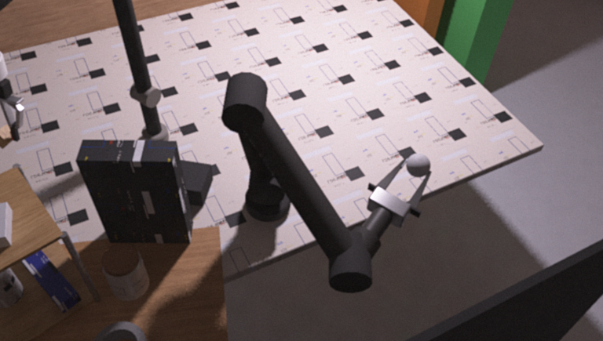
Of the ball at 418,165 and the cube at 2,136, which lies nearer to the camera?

Between the cube at 2,136 and the ball at 418,165, the nearer to the camera turns out to be the cube.

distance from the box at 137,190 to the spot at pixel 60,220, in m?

Between the box at 137,190 and the spot at pixel 60,220, the distance is 0.32 m.

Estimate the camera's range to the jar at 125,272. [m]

The range from the camera to the jar at 125,272 is 1.16 m.

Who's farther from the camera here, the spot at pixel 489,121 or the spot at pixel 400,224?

Comparing the spot at pixel 400,224 and the spot at pixel 489,121, the more distant object is the spot at pixel 489,121.

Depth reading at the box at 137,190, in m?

Relative to the camera, the box at 137,190 sits at a depth of 1.19 m.

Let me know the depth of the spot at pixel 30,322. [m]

The depth of the spot at pixel 30,322 is 1.20 m.

